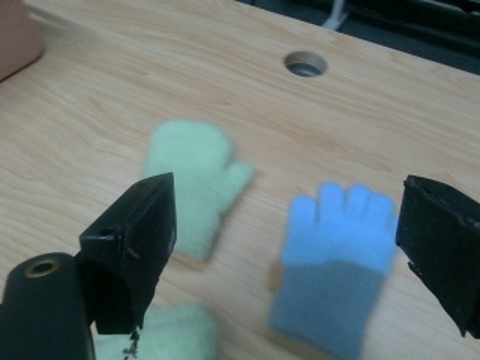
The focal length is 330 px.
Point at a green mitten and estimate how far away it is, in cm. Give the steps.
Position in the image: (189, 144)
Opposite edges: (146, 161), (229, 206)
Size in the image = √((229 − 146)² + (206 − 161)²) = 94 px
Actual size ≈ 7.6 cm
Depth = focal length × actual size ÷ size in the image = 330 × 7.6 ÷ 94 = 26.7 cm
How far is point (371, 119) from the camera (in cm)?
32.2
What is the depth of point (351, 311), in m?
0.199
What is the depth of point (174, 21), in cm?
40.6
